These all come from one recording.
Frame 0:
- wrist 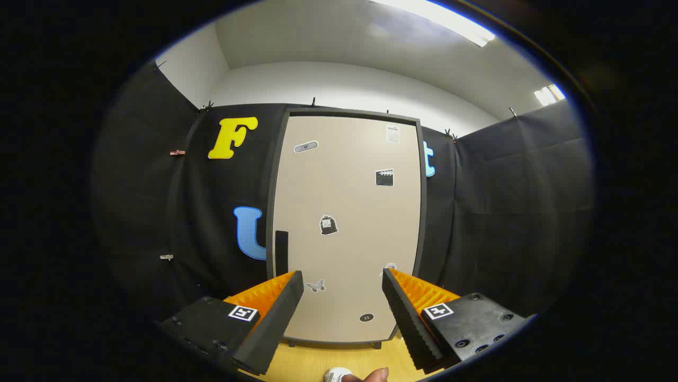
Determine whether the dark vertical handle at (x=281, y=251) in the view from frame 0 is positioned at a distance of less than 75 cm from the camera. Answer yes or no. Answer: Yes.
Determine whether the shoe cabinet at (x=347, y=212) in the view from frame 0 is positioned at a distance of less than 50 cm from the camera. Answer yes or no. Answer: Yes.
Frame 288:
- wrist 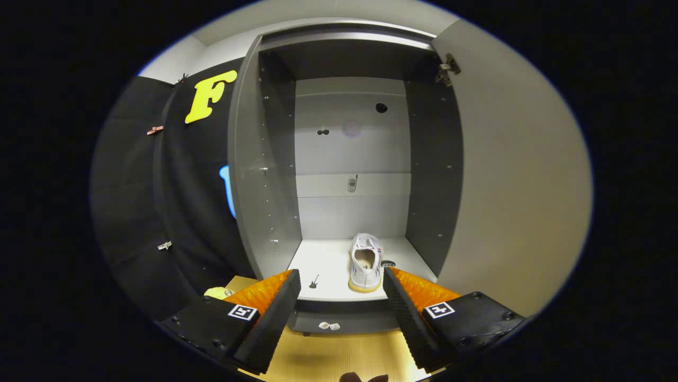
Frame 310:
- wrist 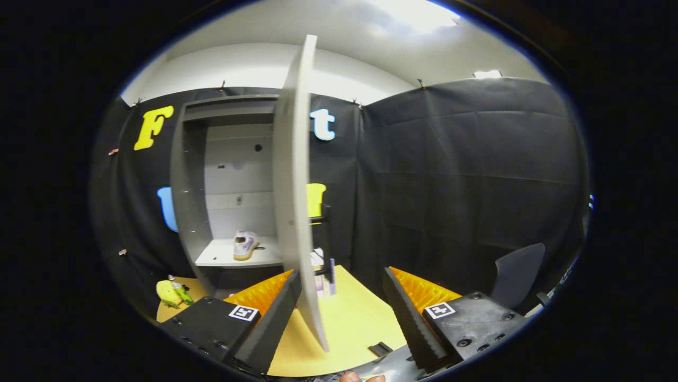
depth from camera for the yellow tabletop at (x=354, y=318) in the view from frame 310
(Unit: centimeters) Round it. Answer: 54 cm.
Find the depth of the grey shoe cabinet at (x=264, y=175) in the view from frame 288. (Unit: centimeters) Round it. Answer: 28 cm.
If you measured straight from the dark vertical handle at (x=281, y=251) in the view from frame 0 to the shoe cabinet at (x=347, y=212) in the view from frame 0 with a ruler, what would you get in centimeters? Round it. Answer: 19 cm.
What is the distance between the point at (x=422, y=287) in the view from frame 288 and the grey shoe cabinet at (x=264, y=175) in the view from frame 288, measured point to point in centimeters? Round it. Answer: 29 cm.
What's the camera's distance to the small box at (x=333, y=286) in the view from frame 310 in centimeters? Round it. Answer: 71 cm.
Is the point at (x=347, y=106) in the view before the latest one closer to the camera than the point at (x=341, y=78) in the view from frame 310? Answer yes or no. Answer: Yes.
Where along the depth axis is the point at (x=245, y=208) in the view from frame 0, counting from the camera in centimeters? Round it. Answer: 77 cm.
